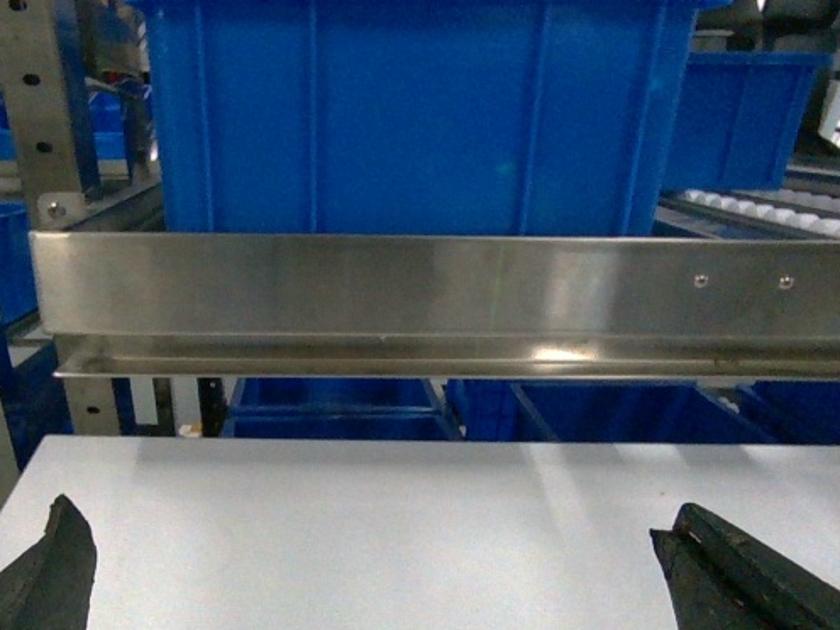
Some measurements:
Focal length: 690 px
In gripper-forward terms, how far away is the large blue plastic bin at (425, 100) from the tips? Answer in cm. Number only.
37.2
does the gripper need to shift left to line up with the large blue plastic bin at (425, 100)
Answer yes or no.
No
